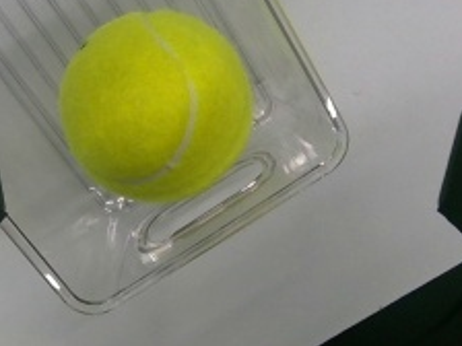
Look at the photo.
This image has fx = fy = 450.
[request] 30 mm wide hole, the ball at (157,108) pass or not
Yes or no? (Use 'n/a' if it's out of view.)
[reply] No
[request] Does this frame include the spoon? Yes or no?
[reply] No
